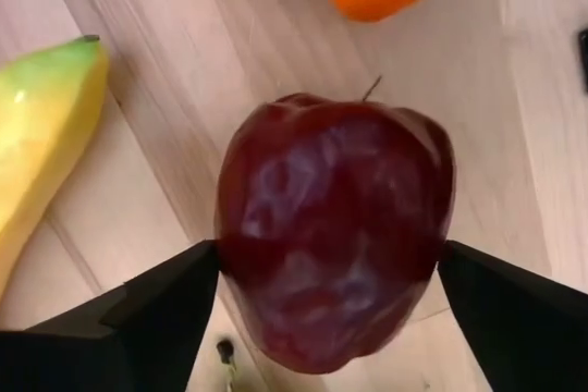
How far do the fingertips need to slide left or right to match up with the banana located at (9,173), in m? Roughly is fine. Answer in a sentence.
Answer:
In the left-right direction, the banana located at (9,173) is displaced from the claw by 0.09 m left.
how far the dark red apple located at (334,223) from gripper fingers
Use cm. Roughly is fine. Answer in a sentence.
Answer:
From the end effector fingertips to the dark red apple located at (334,223) it is 3 cm.
